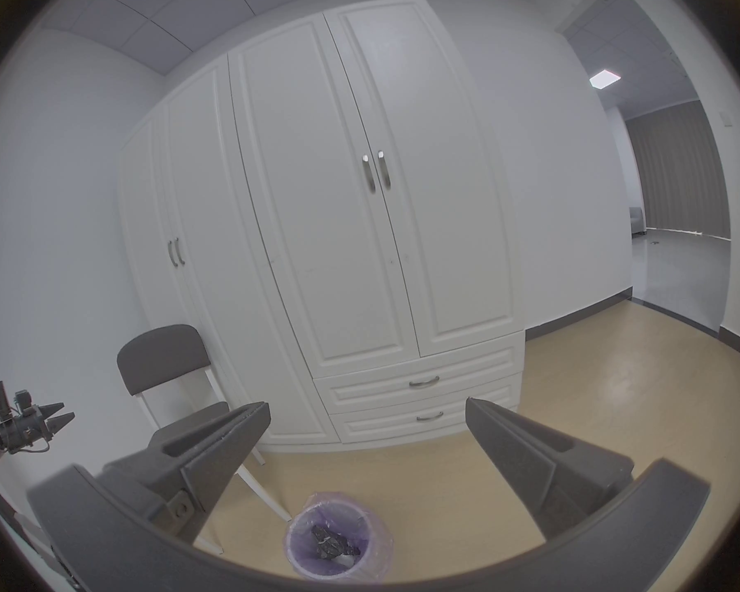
How far off is the spot at (396, 115) from whoever took this picture? Use meters.
0.518 m
From this vantage point, how far off is the spot at (461, 386)? Use meters.
0.732 m
distance the spot at (237, 170) and the spot at (396, 115)
Use meters.
0.533 m
Compute the depth of the spot at (462, 116) in camera coordinates. Use meters.
0.505 m
Tell me the distance between the camera and the spot at (399, 152). Use meters.
0.549 m
Please compare the spot at (317, 167) and the spot at (320, 357) and say which is nearer to the camera.
The spot at (317, 167)
distance from camera to the spot at (237, 170)? Use meters.
0.568 m
